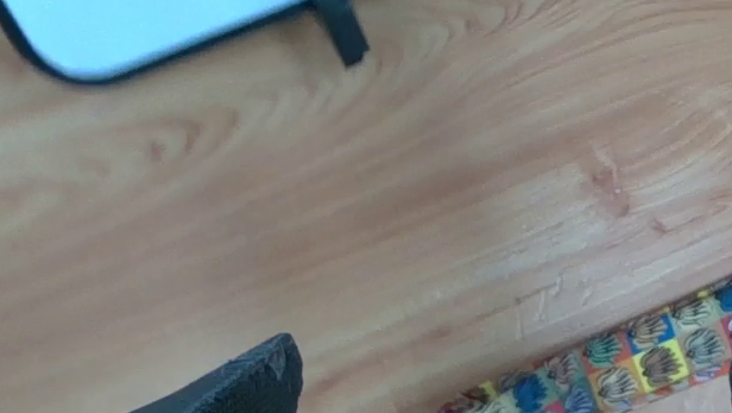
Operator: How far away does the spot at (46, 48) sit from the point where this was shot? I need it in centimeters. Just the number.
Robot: 30
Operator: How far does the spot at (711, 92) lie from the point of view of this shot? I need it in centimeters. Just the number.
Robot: 36
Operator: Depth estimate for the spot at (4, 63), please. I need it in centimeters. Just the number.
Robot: 36
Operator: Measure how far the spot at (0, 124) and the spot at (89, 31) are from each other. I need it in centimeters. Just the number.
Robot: 8
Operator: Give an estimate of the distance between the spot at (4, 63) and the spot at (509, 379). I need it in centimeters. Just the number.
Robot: 25
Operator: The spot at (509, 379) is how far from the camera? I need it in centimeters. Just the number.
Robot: 34
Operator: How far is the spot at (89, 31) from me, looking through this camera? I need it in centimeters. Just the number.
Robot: 31
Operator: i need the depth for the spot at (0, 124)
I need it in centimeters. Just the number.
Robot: 36
